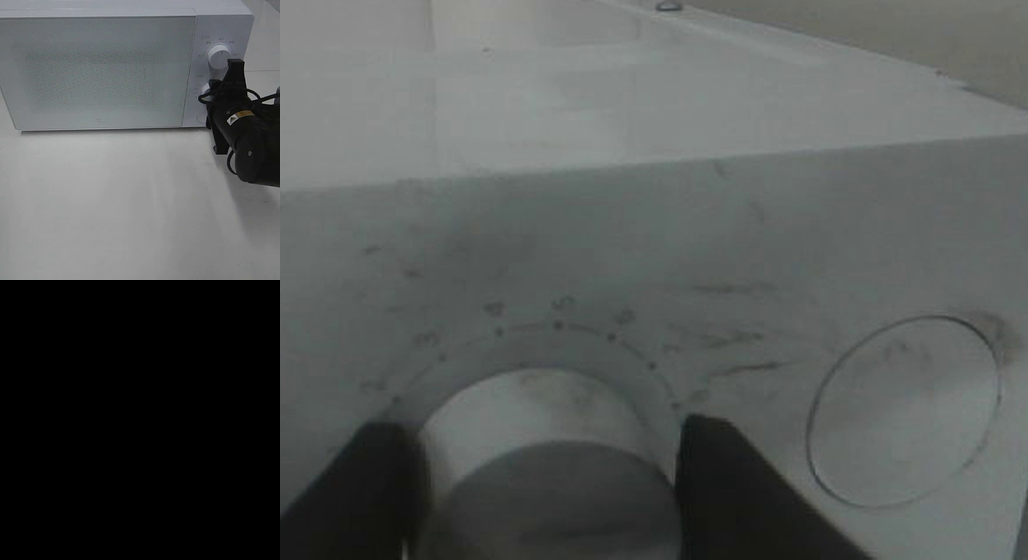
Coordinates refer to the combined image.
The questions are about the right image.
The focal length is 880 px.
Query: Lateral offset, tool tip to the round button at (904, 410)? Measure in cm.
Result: Right by 6.0 centimeters.
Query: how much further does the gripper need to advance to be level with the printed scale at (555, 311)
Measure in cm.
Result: 1.1 centimeters.
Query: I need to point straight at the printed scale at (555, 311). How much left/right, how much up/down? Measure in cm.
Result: Right by 0.3 centimeters / up by 2.1 centimeters.
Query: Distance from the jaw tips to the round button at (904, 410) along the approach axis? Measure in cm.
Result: 2.4 centimeters.
